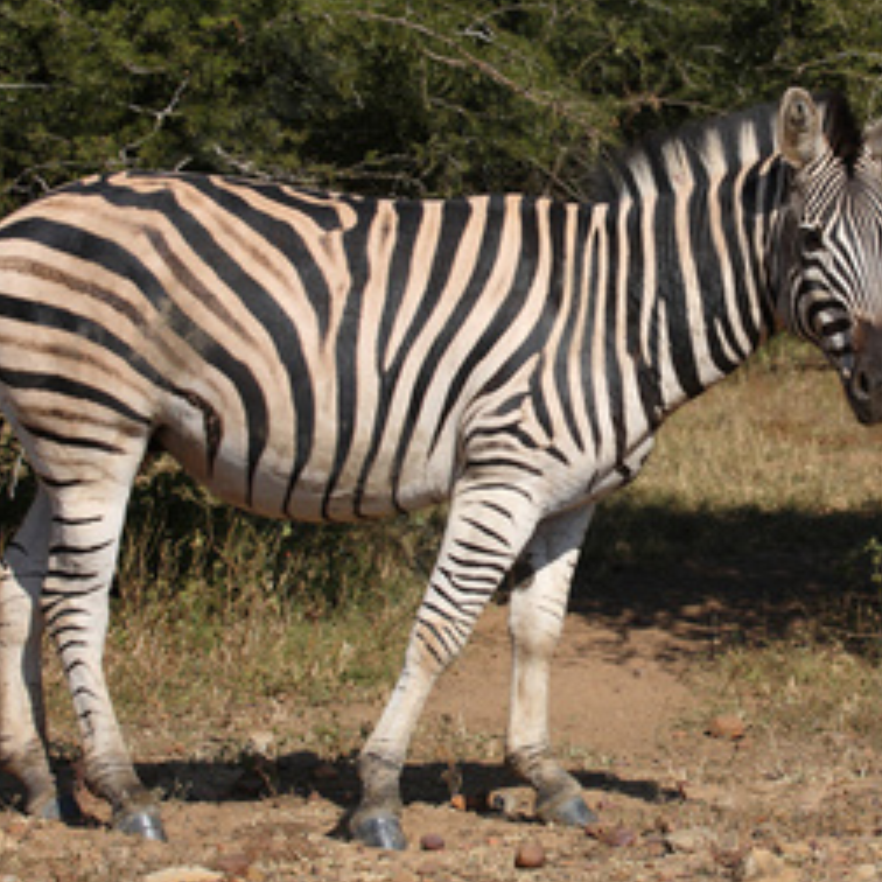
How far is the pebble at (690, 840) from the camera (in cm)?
1068.0
